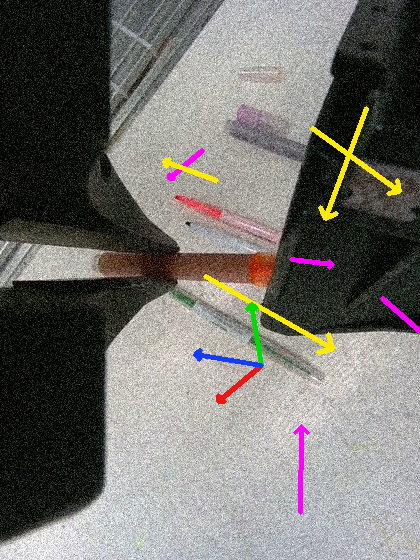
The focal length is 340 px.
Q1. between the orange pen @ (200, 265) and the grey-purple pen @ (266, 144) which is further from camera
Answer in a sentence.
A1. Comparing the orange pen @ (200, 265) with the grey-purple pen @ (266, 144), the object at greater depth is the grey-purple pen.

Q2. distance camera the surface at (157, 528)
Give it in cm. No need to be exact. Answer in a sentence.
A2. The distance between the camera and the surface at (157, 528) comes out to 25cm.

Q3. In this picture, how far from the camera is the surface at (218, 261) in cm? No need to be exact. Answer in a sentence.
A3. The surface at (218, 261) sits 13cm from the camera.

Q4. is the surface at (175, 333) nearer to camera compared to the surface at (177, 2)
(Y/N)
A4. Y

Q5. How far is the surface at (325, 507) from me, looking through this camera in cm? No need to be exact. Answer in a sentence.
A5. The surface at (325, 507) has a depth from the camera of 21cm.

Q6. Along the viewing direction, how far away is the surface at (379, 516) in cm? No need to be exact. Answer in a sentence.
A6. Along the camera's viewing axis, the surface at (379, 516) is 20cm out.

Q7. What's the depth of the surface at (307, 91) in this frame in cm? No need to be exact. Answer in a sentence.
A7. The z-distance from the camera to the surface at (307, 91) is 25cm.

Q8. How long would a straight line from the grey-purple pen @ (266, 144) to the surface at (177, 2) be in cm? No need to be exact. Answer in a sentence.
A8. distance from the grey-purple pen @ (266, 144) to the surface at (177, 2) is roughly 18cm

